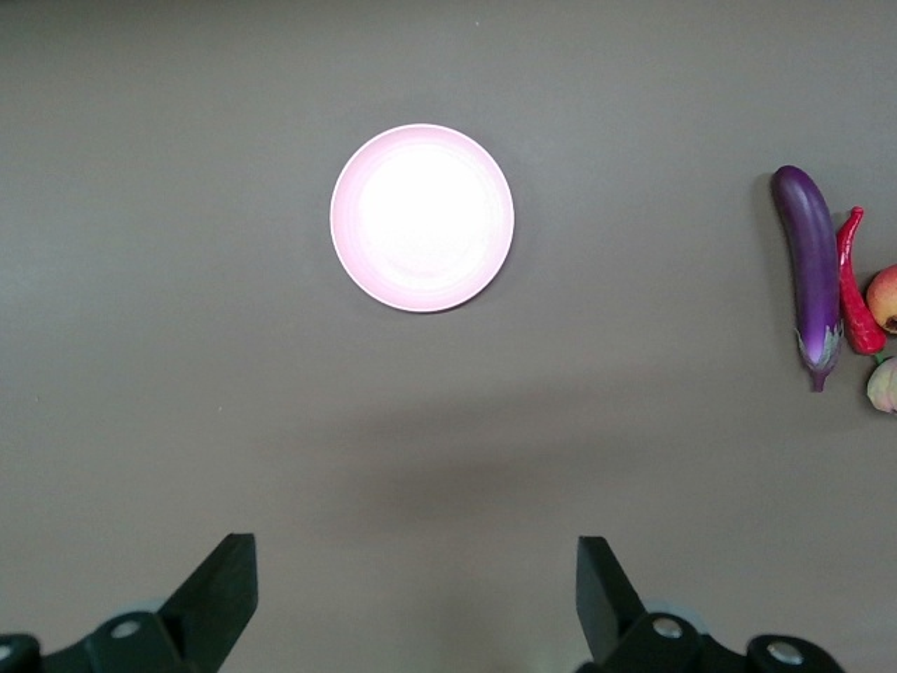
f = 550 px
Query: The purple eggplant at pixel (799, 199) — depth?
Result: Approx. 22 in
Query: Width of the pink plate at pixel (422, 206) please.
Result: Approx. 8 in
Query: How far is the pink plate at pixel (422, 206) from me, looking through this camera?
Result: Approx. 23 in
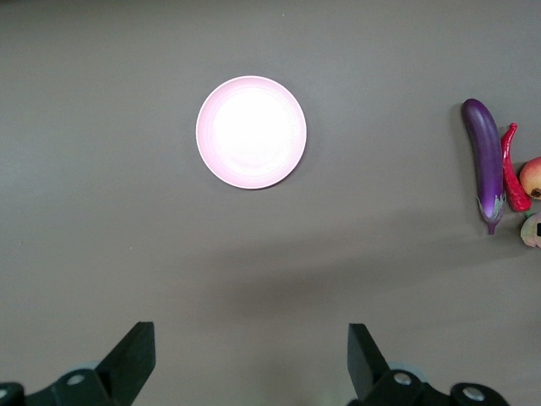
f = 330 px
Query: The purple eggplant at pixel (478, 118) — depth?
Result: Approx. 22 in
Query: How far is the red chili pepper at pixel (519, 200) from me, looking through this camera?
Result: Approx. 23 in
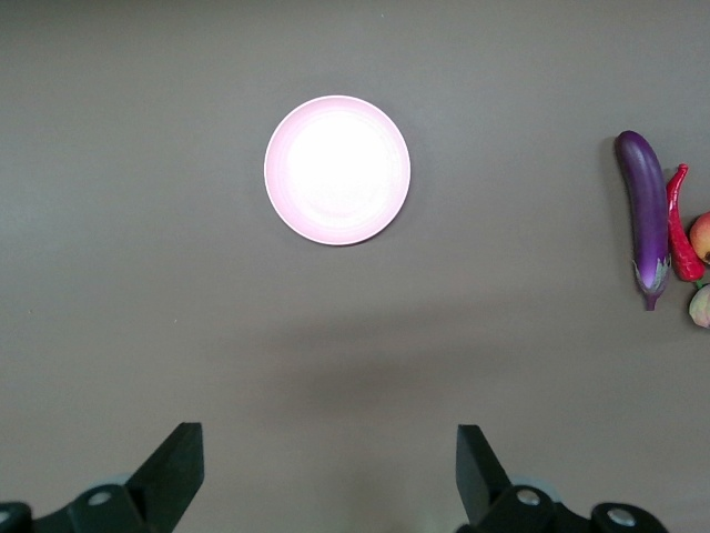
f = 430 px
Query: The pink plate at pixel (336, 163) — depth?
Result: Approx. 23 in
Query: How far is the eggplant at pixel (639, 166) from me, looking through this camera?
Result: Approx. 22 in
